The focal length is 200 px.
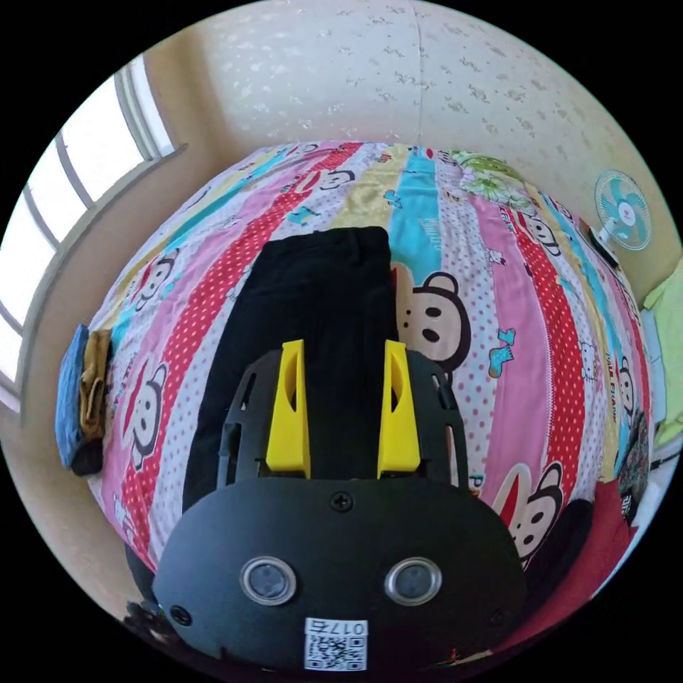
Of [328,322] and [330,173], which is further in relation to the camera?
[330,173]

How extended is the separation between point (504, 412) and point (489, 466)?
0.247ft

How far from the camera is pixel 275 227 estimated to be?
374 millimetres

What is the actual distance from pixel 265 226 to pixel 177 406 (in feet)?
1.323

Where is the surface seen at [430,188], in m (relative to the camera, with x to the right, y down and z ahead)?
(0.244, -0.443, 0.415)

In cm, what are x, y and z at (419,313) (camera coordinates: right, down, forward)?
(10.9, -5.0, 26.8)

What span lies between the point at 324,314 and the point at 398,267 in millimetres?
159

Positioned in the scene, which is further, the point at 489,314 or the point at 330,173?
the point at 330,173

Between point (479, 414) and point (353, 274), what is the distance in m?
0.246

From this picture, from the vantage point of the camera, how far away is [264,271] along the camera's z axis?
0.916ft

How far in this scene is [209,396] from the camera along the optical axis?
0.726 feet

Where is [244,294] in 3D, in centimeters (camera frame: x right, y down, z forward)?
(-15.0, -8.2, 27.4)

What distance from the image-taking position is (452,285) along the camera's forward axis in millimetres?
286

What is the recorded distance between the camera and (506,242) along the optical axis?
33.4cm

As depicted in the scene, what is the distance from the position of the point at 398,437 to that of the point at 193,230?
2.338ft

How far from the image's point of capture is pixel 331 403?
0.195 m

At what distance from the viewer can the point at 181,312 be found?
313mm

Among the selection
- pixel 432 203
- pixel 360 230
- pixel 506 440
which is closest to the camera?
pixel 506 440

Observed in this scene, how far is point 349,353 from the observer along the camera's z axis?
0.694 feet

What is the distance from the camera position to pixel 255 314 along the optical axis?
0.248 m

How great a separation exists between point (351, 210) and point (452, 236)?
22.3 centimetres

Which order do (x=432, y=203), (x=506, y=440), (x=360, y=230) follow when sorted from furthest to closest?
(x=432, y=203), (x=360, y=230), (x=506, y=440)

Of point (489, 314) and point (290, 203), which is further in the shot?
point (290, 203)
